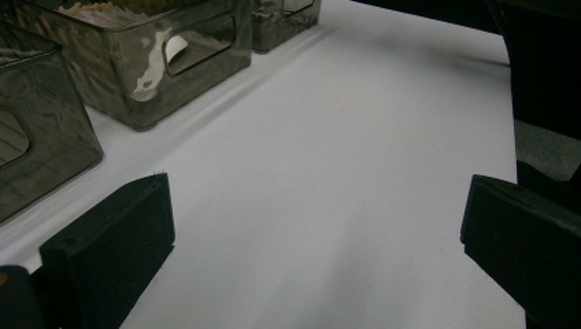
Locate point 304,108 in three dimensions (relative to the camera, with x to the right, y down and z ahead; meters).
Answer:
(0.013, -0.051, 0.273)

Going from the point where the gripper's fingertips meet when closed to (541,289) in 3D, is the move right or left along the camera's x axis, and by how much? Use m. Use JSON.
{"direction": "right", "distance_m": 0.046}

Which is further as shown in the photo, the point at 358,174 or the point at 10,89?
the point at 358,174

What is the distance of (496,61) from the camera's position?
389 mm

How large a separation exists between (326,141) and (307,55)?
0.158 metres

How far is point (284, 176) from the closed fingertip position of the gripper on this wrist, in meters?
0.098

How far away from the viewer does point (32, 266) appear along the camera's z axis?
0.148m

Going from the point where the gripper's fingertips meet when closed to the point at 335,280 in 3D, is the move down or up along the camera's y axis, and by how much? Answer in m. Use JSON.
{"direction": "down", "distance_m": 0.055}

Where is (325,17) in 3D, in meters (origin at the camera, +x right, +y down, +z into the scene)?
(0.053, -0.226, 0.454)

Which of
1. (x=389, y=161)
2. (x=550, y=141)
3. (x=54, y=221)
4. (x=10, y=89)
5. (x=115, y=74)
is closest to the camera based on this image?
(x=10, y=89)

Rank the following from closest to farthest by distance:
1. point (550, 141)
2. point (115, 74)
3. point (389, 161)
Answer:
1. point (115, 74)
2. point (389, 161)
3. point (550, 141)

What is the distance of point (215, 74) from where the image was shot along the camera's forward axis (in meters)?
0.273

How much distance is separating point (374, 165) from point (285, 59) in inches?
7.10

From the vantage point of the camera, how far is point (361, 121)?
26.7 centimetres

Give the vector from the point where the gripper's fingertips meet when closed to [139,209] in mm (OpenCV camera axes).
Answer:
(-45, 3, -45)

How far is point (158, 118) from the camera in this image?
23.1 cm

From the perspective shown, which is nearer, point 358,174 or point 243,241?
point 243,241

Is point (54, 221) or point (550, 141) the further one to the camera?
point (550, 141)

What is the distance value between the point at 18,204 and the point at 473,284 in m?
0.256

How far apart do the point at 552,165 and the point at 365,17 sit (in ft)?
4.190

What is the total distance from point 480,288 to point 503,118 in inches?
7.90

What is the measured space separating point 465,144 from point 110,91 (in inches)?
11.20

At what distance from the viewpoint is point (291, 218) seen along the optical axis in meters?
0.185

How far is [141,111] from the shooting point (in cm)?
21.6

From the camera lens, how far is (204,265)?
0.159 metres

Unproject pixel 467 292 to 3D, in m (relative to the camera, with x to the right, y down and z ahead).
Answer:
(0.096, 0.069, 0.160)

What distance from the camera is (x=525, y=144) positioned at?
1335mm
